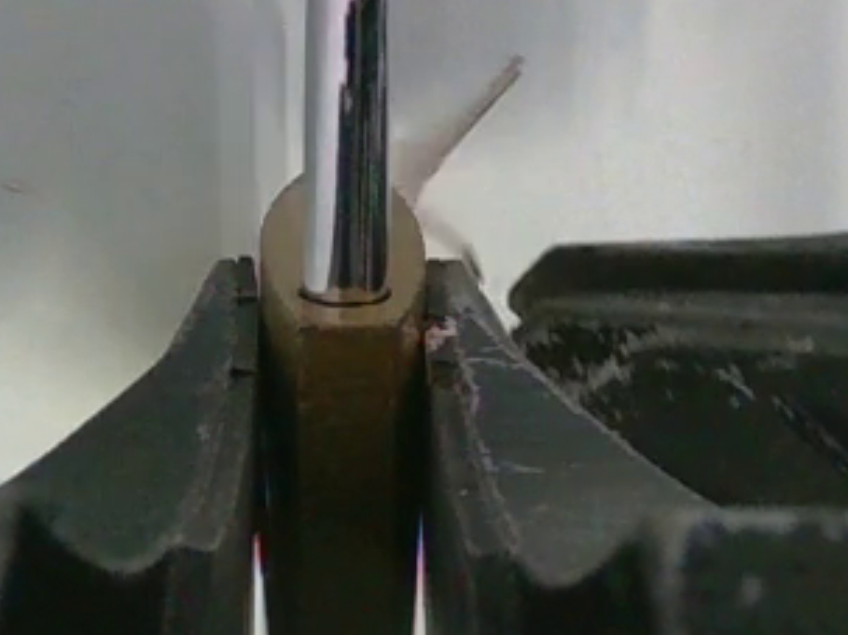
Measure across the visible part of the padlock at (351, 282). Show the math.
Real span ≈ 1.5 cm
Opposite edges: (258, 282), (424, 282)
Span in pixels = 424 − 258 = 166 px
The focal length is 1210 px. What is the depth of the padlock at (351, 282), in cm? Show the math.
Distance = focal length × real span ÷ span in pixels = 1210 × 1.5 ÷ 166 = 10.9 cm
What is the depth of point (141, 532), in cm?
7.1
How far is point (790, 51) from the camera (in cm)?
31.1
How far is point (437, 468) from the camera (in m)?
0.096
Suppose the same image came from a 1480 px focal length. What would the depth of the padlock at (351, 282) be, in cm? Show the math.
Distance = focal length × real span ÷ span in pixels = 1480 × 1.5 ÷ 166 = 13.4 cm
